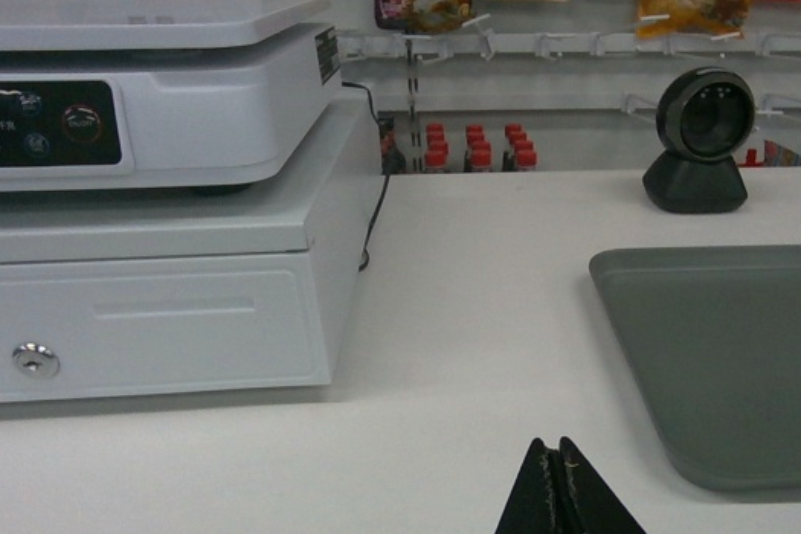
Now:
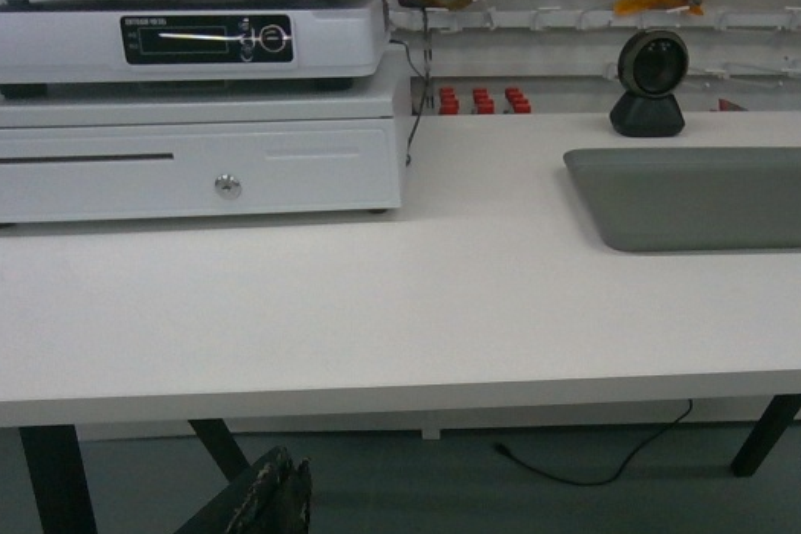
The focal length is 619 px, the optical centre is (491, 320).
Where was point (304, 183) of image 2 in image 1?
[165, 354]
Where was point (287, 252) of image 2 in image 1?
[122, 489]
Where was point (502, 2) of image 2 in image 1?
[501, 23]
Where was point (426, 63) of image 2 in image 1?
[411, 95]
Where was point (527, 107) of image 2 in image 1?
[531, 155]
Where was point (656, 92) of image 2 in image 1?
[710, 153]
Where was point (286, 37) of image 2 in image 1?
[106, 121]
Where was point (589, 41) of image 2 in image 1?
[606, 69]
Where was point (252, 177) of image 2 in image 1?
[75, 346]
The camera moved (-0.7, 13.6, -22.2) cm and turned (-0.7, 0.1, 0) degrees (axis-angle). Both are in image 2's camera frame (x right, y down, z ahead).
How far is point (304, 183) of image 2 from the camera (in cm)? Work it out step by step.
Same point in image 1: (165, 354)
Lens distortion: small
With the camera's turn undone = (165, 354) rotated by (0.7, -0.1, 0) degrees = (164, 346)
Disparity in y = 346 - 183 = 163 px
Pixels from centre = 346 - 320 = 26 px
Depth = (focal length × move down - pixels from centre × move ahead) / disparity = (619 × 13.6 - 26 × (-22.2)) / 163 = (8418.4 - (-577.2)) / 163 = 8995.6 / 163 = 55.2 cm
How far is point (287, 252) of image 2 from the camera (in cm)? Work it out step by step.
Same point in image 1: (122, 489)
Lens distortion: small
With the camera's turn undone = (122, 489) rotated by (0.7, -0.1, 0) degrees = (122, 481)
Disparity in y = 481 - 252 = 229 px
Pixels from centre = 481 - 320 = 161 px
Depth = (focal length × move down - pixels from centre × move ahead) / disparity = (619 × 13.6 - 161 × (-22.2)) / 229 = (8418.4 - (-3574.2)) / 229 = 11992.6 / 229 = 52.4 cm
